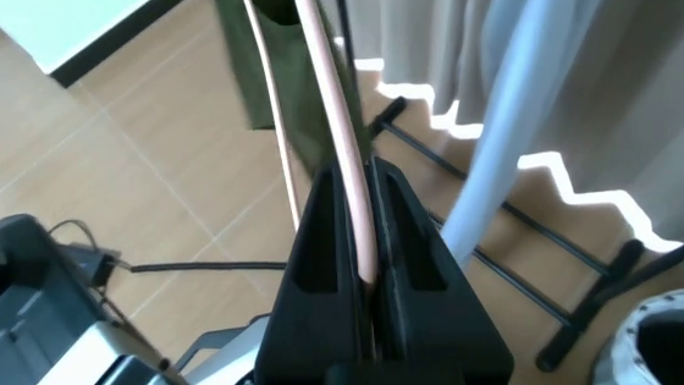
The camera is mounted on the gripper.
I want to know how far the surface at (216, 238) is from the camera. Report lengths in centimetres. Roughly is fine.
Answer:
That's 121 cm.
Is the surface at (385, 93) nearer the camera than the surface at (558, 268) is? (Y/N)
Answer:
N
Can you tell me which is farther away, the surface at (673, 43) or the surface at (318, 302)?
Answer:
The surface at (673, 43).
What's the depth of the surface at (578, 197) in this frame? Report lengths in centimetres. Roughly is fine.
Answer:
Roughly 104 cm.
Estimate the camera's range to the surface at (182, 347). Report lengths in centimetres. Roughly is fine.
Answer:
109 cm from the camera.
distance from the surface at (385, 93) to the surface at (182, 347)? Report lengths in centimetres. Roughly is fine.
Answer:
Looks like 98 cm.
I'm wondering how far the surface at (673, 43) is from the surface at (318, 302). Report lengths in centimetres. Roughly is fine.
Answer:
approx 82 cm
